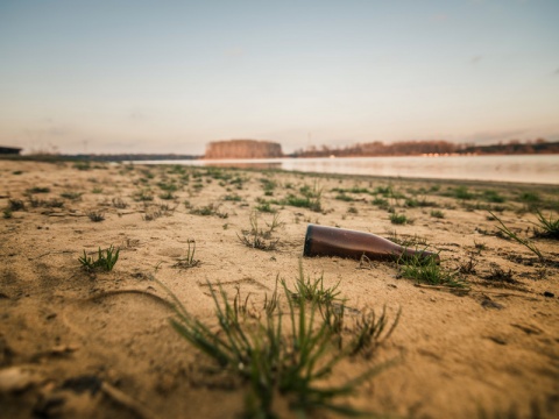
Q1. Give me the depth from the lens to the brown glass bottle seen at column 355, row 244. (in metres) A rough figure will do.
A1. 0.59

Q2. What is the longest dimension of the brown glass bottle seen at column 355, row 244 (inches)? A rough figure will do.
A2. 10

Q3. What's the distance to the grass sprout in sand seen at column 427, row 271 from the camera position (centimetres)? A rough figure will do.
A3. 50

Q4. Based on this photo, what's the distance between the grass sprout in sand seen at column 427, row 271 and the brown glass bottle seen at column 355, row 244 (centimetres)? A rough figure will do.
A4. 13

